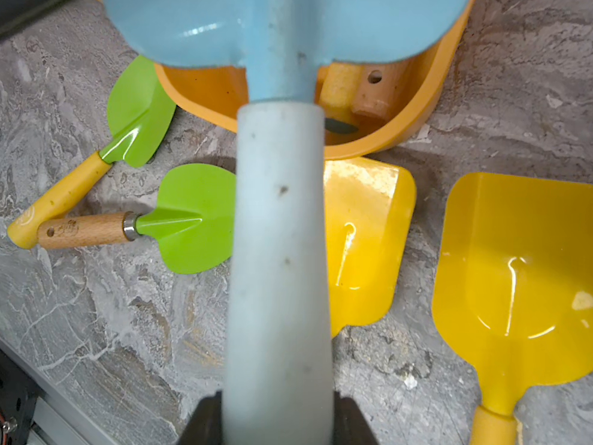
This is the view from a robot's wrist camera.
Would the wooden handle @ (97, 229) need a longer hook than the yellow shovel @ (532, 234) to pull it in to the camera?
yes
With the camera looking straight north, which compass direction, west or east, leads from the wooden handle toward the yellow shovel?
east
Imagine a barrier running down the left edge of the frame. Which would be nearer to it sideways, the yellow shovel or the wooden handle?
the wooden handle
